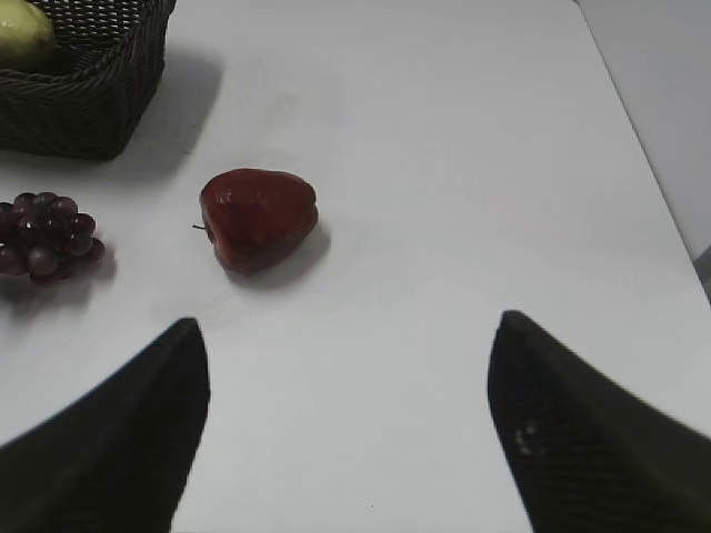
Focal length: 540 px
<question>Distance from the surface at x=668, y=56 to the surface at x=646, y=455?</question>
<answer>Roughly 50.3 cm in a straight line.</answer>
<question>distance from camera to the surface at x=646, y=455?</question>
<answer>About 7.0 cm from the camera.</answer>
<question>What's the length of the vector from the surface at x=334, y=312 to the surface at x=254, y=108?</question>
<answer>Around 22.7 cm, point to point.</answer>
